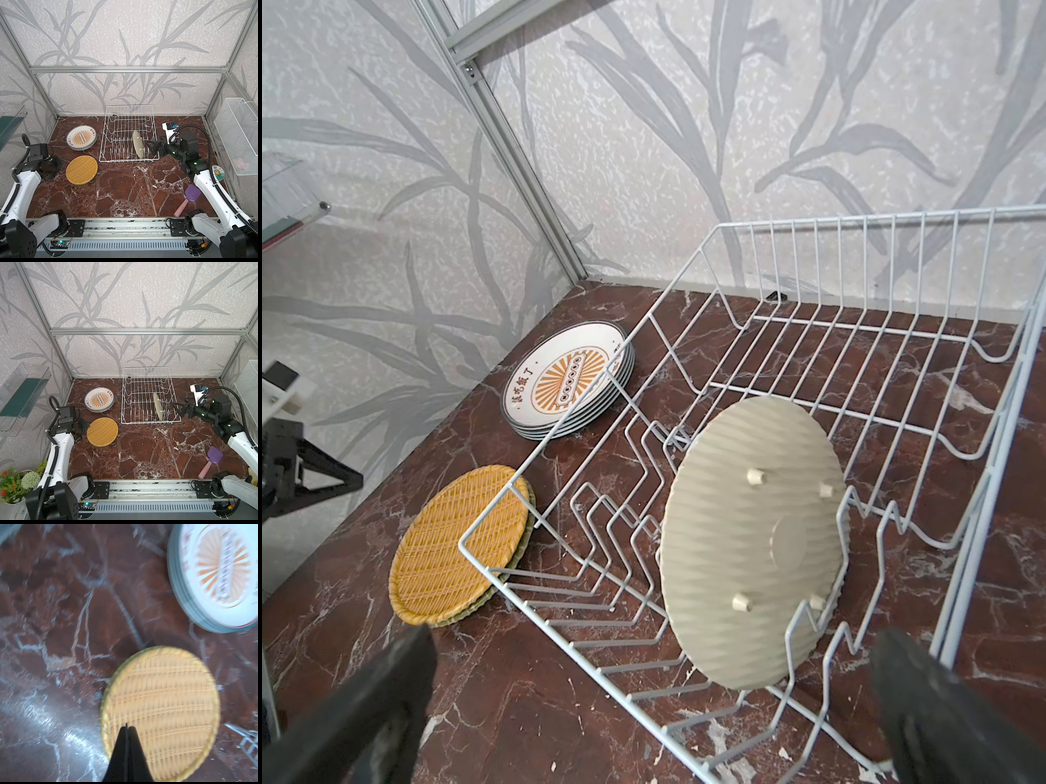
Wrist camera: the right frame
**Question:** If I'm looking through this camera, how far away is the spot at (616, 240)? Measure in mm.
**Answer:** 799 mm.

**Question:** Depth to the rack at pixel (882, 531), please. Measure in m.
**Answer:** 0.333 m.

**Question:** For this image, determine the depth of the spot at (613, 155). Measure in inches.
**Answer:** 26.2 in.

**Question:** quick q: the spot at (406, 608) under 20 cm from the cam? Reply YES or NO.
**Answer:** NO.

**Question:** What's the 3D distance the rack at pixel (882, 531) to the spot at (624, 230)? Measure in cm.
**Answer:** 61.1 cm.

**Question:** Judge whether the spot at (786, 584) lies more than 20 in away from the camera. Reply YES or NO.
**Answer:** NO.

